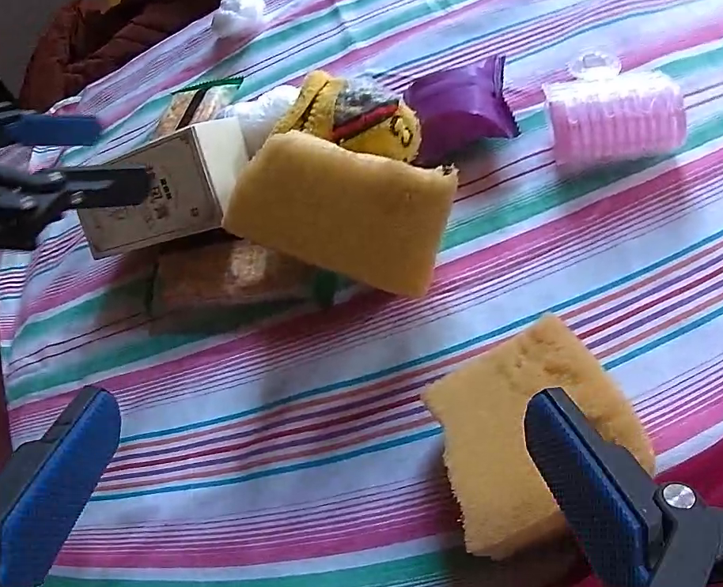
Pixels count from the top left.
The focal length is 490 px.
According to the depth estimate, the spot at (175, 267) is 25 cm from the camera.
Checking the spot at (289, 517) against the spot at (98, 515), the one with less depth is the spot at (289, 517).
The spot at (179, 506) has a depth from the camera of 20 cm.
